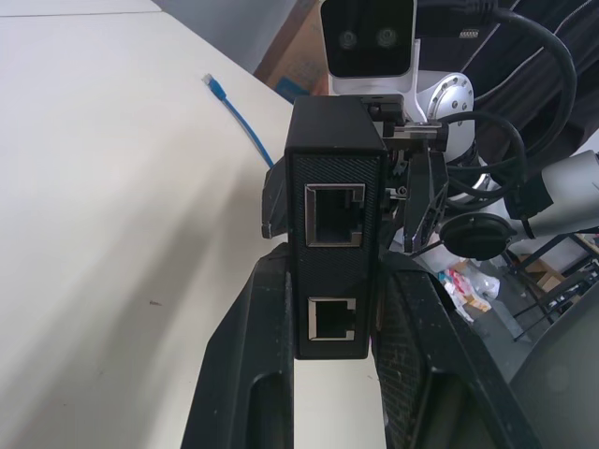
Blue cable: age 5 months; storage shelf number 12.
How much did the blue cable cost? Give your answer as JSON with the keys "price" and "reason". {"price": null, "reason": "I can't tell what the cable cost from a photo."}
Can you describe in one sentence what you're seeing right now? My gripper is holding a black block with two square ports over a white table, with a blue cable lying on the table and another robot arm in the background.
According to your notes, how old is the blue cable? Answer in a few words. 5 months old
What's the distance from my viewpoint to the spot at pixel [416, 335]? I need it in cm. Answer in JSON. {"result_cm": 6.3}
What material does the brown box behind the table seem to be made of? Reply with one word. Cardboard
